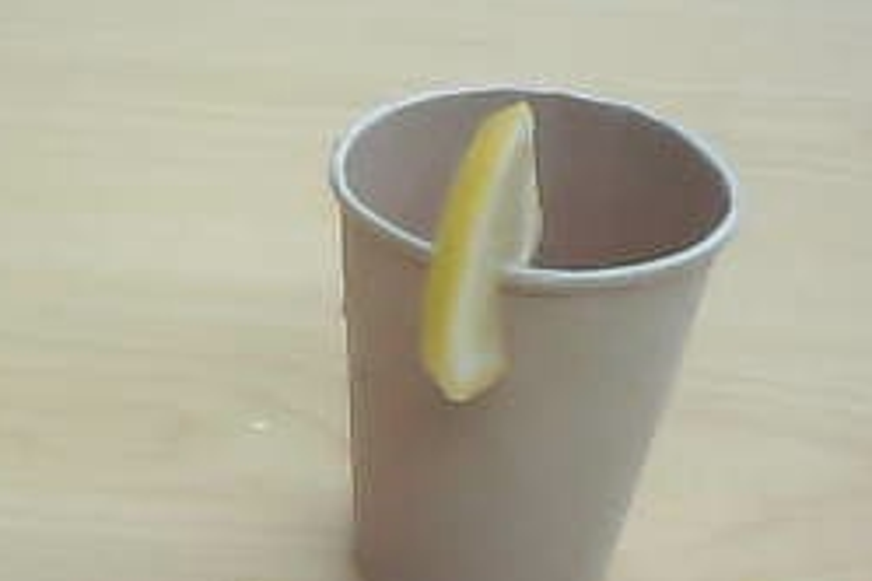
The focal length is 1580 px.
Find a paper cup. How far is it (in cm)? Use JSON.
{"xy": [527, 365], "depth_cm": 27.1}
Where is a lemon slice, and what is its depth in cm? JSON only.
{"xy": [478, 253], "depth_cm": 24.0}
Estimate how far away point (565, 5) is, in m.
0.62
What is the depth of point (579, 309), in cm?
26.4
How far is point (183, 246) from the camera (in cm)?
44.9
